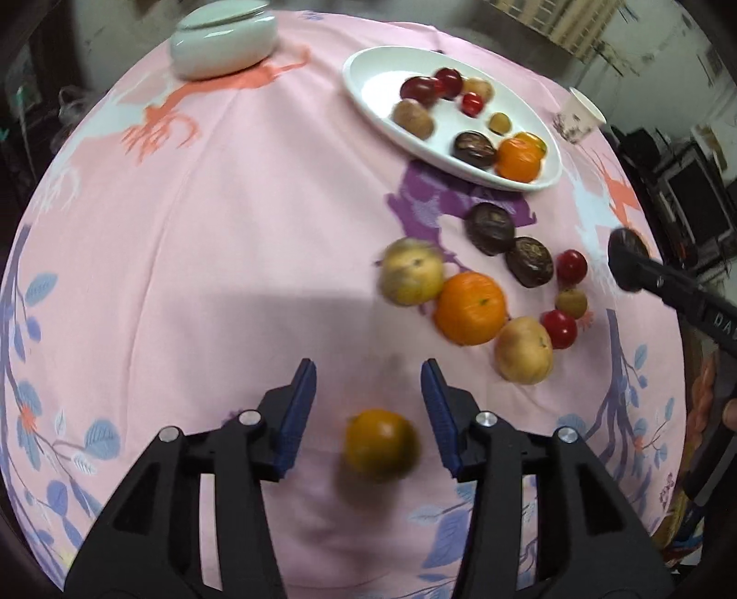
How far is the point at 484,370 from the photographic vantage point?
17.3 centimetres

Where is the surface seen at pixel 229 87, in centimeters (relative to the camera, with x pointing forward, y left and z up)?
(21.5, 14.8, 21.9)

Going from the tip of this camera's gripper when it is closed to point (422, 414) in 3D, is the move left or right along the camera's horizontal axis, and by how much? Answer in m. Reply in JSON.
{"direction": "right", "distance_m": 0.033}

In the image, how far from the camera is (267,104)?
211mm

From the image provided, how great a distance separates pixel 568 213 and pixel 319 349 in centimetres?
30.1

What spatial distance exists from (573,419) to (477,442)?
18.8cm

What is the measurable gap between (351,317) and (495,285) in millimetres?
89

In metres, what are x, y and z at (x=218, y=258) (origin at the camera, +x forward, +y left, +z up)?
(0.160, 0.095, 0.022)

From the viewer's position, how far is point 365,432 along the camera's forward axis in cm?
11.8

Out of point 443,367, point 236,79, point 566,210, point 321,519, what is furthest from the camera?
point 566,210

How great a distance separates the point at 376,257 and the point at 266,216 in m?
0.08

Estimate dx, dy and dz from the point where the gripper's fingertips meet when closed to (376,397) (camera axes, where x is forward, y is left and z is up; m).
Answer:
(0.025, -0.005, -0.025)

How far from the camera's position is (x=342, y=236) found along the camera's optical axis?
0.18 m

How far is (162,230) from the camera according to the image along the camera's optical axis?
0.507ft

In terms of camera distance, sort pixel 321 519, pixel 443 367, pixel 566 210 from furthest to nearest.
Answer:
pixel 566 210
pixel 443 367
pixel 321 519

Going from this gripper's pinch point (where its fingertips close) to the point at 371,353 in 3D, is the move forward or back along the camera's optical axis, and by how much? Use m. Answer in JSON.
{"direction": "forward", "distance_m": 0.033}

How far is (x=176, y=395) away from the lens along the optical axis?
12.7cm

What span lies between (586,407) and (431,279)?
0.639ft

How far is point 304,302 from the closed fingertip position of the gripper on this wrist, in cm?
5.8

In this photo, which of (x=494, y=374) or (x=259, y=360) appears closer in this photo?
(x=259, y=360)

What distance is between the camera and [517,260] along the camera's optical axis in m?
0.19

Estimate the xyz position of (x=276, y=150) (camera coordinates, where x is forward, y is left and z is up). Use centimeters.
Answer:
(19.5, 7.2, 11.2)

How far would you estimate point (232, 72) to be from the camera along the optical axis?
8.96 inches

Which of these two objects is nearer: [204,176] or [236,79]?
[204,176]

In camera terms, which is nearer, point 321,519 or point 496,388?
point 321,519

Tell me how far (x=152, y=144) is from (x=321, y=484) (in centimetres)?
29.6

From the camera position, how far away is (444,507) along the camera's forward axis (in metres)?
0.14
